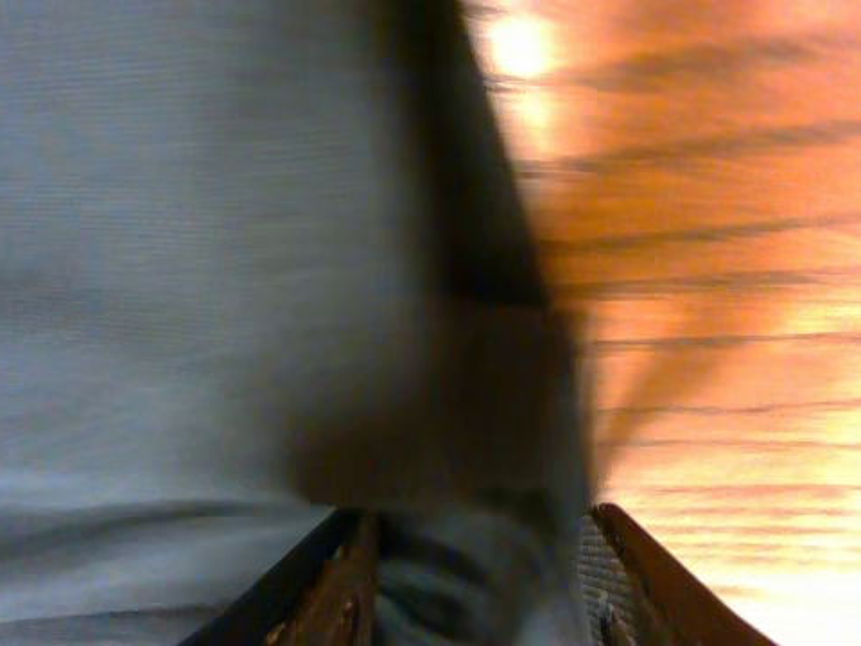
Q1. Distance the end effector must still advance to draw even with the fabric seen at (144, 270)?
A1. 0.6 inches.

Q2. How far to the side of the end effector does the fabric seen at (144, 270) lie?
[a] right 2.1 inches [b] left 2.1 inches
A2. b

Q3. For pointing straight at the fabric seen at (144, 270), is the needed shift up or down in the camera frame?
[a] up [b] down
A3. a

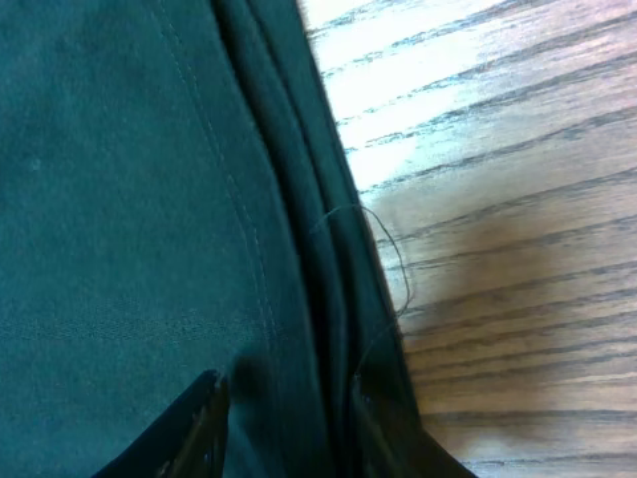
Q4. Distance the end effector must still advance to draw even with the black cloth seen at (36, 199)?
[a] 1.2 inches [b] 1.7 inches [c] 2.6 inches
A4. b

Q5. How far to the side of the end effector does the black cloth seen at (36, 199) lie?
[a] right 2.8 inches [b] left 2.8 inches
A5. b

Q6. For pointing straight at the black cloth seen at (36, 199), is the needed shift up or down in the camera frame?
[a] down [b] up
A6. b

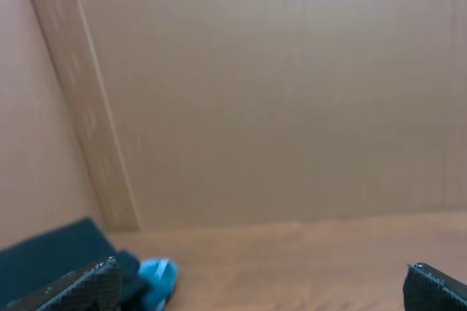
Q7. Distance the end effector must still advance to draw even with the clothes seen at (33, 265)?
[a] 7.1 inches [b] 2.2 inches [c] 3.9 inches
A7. a

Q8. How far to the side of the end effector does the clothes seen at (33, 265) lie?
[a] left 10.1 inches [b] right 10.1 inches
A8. a

